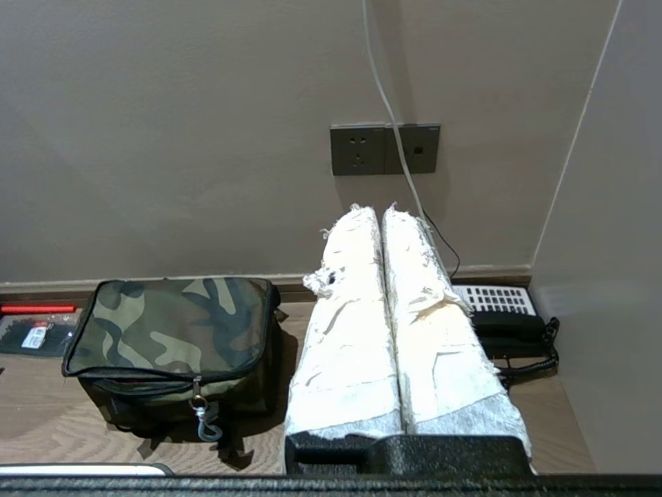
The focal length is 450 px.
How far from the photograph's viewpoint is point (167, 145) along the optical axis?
2.408 feet

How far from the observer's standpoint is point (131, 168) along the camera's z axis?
765 millimetres

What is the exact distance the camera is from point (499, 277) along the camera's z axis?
0.926 m

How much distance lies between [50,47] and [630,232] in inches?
32.89

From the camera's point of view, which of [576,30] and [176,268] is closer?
[576,30]

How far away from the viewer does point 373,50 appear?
0.627m

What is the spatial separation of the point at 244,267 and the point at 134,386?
32.7 cm

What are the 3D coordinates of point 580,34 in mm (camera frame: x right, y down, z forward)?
(350, -299, 612)

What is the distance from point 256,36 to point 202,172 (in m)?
0.252

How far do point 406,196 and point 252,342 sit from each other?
368 millimetres

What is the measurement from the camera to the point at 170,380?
67.5 centimetres

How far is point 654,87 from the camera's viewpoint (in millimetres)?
524

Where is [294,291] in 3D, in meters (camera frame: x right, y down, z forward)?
(-0.079, 0.093, 0.957)

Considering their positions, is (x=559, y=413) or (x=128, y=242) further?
(x=128, y=242)

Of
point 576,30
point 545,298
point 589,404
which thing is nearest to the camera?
point 576,30

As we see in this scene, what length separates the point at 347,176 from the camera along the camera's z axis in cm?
76.7

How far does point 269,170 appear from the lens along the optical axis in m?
0.766

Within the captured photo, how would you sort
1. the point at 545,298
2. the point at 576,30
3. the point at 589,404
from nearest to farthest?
the point at 576,30 → the point at 589,404 → the point at 545,298

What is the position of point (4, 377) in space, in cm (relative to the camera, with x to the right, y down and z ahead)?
(-64.5, 25.6, 88.4)

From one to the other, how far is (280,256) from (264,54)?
0.400m

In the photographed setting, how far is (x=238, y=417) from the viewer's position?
0.761m

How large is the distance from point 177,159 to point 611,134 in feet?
2.194
